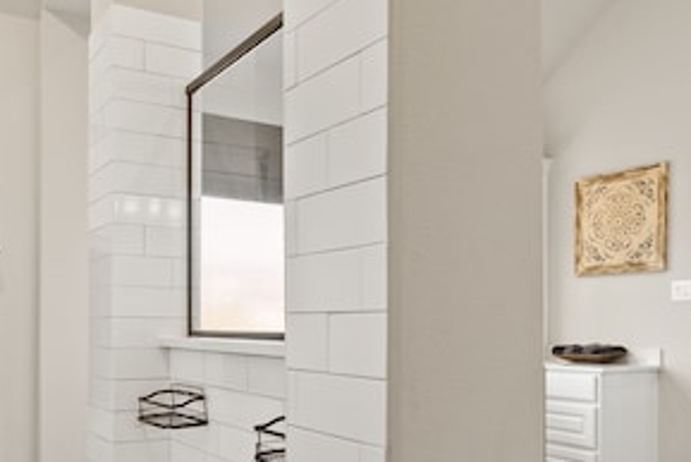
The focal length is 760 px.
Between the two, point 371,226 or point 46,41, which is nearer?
point 371,226

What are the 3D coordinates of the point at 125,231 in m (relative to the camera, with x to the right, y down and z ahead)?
(-0.75, 0.01, 2.57)

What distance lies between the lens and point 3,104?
365cm

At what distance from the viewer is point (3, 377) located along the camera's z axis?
11.5 ft

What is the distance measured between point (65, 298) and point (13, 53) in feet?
3.88

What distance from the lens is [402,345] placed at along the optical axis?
1123 millimetres

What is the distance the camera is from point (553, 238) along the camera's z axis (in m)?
5.41

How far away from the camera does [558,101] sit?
5.45 meters

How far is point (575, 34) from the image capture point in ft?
17.4

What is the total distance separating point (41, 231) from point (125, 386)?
4.68ft

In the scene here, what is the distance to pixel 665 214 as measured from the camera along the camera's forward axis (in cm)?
464

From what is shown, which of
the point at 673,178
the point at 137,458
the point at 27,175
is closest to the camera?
the point at 137,458

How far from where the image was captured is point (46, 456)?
3508 mm

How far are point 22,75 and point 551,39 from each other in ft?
10.9

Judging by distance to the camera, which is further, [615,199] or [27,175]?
[615,199]

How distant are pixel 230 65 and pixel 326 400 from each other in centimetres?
146

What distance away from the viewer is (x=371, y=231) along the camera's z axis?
118 centimetres

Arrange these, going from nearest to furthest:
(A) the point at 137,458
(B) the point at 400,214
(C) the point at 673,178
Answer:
(B) the point at 400,214 < (A) the point at 137,458 < (C) the point at 673,178

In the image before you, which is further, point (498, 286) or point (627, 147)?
point (627, 147)

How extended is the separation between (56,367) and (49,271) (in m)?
0.47

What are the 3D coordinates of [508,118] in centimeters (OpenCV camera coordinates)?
(26, -18, 129)

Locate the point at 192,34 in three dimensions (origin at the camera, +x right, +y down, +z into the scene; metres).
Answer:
(-0.56, -0.69, 2.83)

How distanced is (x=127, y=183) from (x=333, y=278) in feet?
5.05
